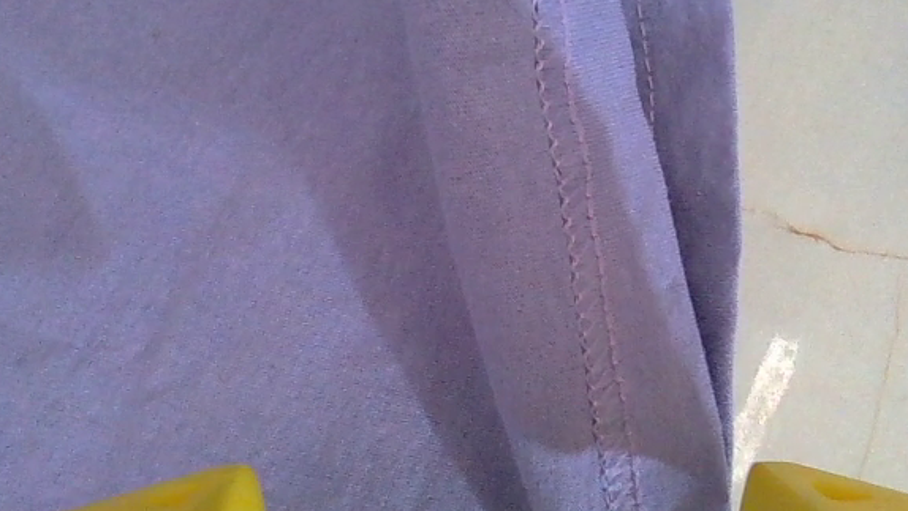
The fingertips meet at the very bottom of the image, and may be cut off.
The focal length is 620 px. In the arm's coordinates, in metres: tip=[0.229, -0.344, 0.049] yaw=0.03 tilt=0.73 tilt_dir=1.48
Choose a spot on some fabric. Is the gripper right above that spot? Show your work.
Fabric: at (363, 185)
Spot straight below the gripper: (487, 482)
Offset right in the image: about -0.026 m
Offset up in the image: about 0.062 m
Image right, in the arm's axes = (cos(yaw), sin(yaw)) = (cos(0.03), sin(0.03)) = (1.000, 0.030)
Image up, in the arm's axes = (-sin(yaw), cos(yaw)) = (-0.030, 1.000)
Move = offset right * image right + offset up * image up = -0.026 * (1.000, 0.030) + 0.062 * (-0.030, 1.000) = (-0.028, 0.061) m
New position = tip + move = (0.229, -0.344) + (-0.028, 0.061) = (0.201, -0.283) m
Distance to move = sqrt((-0.028)^2 + 0.061^2) = 0.067 m
Lined up (within 0.02 m)? 0.067 >= 0.02, so no
